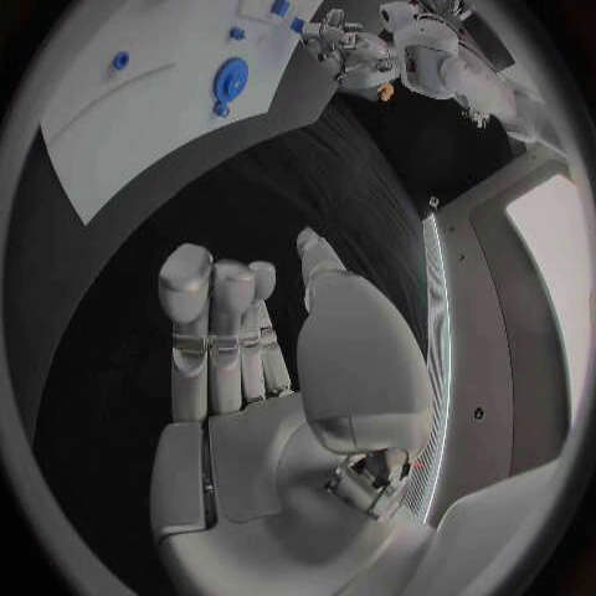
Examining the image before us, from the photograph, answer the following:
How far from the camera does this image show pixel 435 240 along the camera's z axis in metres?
1.731

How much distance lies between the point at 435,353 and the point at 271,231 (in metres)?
1.437

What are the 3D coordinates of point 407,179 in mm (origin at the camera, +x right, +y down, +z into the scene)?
(1859, -1544, 2074)

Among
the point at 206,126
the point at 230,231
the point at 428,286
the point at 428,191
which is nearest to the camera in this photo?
the point at 206,126

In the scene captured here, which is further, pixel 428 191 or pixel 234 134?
pixel 428 191

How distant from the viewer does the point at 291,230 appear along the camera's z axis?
2.463ft

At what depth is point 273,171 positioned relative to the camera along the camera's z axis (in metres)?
0.795

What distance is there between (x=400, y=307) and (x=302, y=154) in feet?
3.563

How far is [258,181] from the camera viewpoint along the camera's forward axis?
73.0 centimetres

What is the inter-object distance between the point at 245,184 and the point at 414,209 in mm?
2618

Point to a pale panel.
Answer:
[570,279]

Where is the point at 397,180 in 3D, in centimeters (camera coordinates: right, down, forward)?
(161.8, -145.6, 204.3)

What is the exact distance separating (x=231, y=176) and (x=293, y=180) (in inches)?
13.77

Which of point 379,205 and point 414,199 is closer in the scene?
point 379,205

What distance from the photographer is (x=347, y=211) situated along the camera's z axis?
1.017 meters

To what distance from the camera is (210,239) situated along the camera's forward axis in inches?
21.33

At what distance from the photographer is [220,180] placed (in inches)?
24.82

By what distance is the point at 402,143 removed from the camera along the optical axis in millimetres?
1831
